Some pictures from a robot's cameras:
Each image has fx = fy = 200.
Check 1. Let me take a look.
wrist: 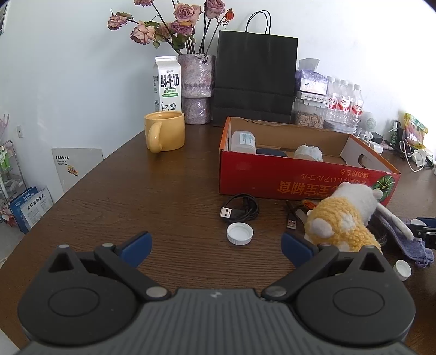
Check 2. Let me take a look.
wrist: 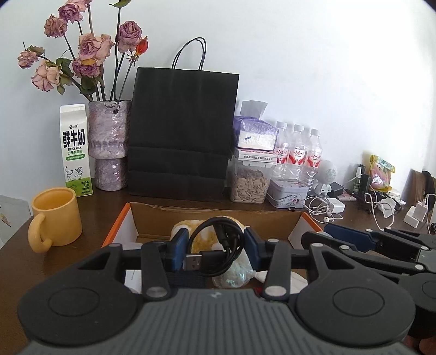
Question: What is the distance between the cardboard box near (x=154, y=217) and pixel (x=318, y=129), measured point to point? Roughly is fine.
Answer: Somewhere around 23 inches.

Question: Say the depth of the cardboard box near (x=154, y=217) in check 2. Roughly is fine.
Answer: Looks like 13 inches.

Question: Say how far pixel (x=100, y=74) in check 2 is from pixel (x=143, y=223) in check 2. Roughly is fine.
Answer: approx 13 inches

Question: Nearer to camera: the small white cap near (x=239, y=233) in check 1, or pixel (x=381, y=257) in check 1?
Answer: That's pixel (x=381, y=257) in check 1.

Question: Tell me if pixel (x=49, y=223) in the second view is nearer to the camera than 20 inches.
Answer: Yes

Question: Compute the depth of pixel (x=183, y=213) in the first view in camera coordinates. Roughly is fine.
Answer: Approximately 11 inches.

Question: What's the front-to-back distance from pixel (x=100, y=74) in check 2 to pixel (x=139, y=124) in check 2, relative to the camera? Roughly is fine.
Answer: It's 4 inches farther away.

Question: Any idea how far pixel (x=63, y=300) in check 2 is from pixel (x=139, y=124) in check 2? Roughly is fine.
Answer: I'd say 19 inches.

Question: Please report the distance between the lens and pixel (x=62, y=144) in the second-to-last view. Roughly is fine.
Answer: I'd say 35 inches.

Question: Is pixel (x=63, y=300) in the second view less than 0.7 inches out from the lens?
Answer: No

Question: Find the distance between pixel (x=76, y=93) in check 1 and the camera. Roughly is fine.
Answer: That's 29 inches.

